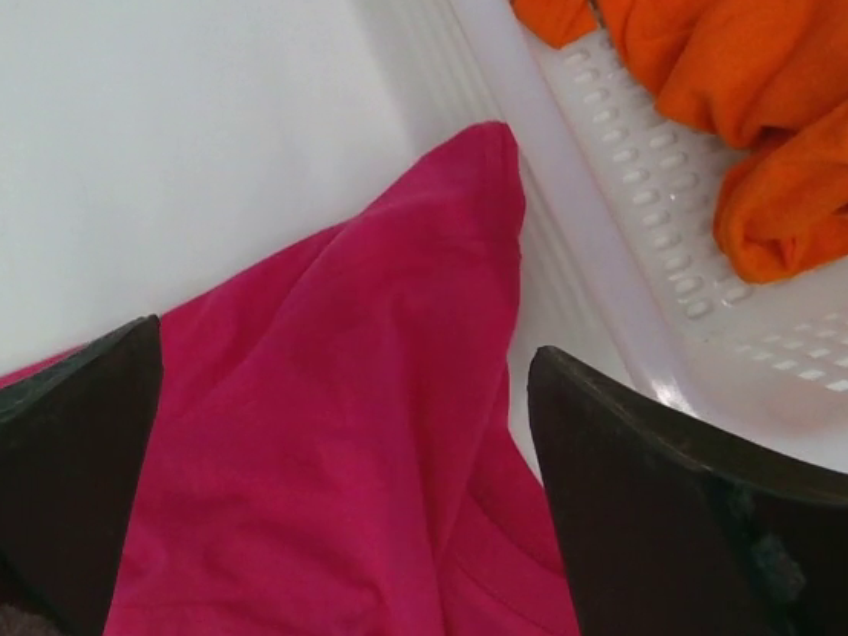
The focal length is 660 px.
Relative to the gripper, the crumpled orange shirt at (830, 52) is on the right.
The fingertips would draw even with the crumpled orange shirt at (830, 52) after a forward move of 4 in.
